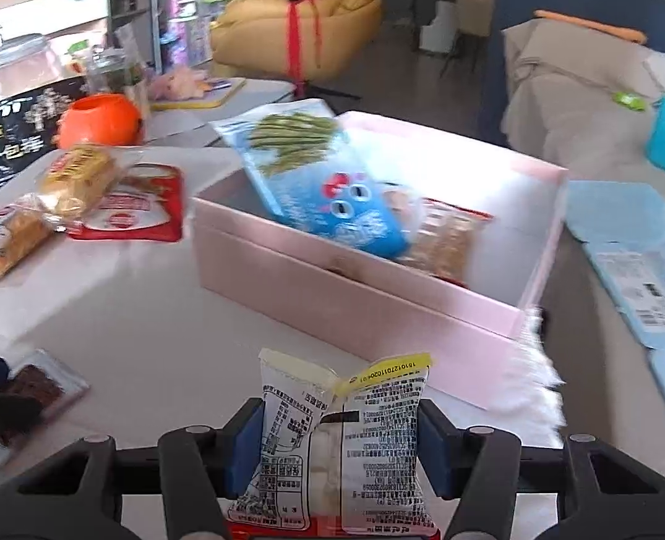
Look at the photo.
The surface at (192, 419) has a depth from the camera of 21.5 centimetres.
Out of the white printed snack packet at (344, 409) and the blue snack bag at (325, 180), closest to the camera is the white printed snack packet.
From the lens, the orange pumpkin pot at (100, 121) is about 63.3 centimetres away.
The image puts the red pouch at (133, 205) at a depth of 34.4 centimetres.
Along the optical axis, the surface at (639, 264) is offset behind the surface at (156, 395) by 26.6 centimetres.
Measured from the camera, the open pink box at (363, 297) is 22.5 centimetres away.
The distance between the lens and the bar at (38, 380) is 22.4 centimetres.
